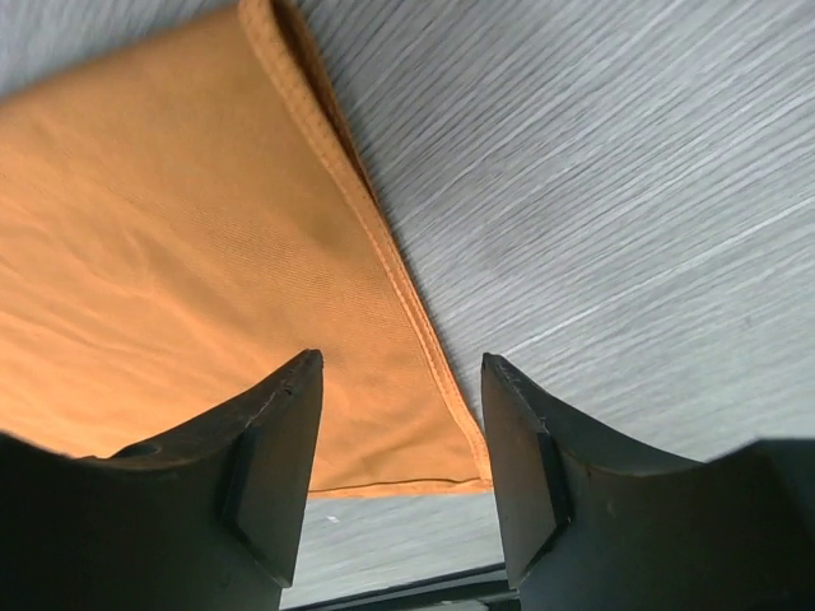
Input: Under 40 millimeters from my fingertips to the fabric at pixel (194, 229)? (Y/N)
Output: N.
